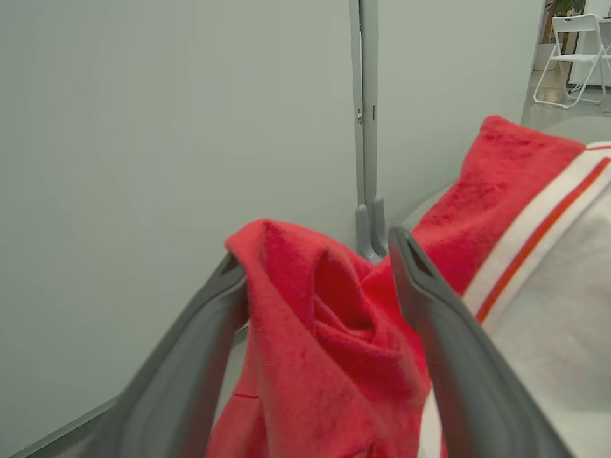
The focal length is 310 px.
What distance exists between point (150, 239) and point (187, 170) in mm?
136

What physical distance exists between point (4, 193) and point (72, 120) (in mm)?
131

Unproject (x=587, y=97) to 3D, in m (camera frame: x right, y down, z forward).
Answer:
(2.747, -1.281, 2.761)

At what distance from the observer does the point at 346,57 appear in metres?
0.66

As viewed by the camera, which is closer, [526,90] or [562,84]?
[526,90]

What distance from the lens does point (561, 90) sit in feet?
9.74

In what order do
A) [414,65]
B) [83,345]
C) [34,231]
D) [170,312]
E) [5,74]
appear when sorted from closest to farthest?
[5,74] < [34,231] < [83,345] < [170,312] < [414,65]

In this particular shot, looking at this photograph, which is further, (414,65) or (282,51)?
(414,65)

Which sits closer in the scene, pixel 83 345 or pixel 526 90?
pixel 83 345

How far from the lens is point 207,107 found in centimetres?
52.6

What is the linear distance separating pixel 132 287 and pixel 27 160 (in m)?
0.25

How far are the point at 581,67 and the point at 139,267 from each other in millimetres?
4122

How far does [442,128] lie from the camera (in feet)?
3.16

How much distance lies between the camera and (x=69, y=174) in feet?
1.45

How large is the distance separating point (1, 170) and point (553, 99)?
3926mm

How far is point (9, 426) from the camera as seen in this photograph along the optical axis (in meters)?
0.51

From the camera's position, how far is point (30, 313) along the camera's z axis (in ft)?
1.55

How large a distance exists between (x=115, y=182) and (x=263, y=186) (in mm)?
267

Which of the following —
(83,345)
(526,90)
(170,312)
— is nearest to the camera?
(83,345)

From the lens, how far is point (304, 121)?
65.5 cm

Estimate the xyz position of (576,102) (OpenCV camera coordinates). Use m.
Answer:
(2.550, -1.186, 2.676)

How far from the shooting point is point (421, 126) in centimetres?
89.8

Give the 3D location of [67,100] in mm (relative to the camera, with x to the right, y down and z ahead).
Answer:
(-320, -173, 408)
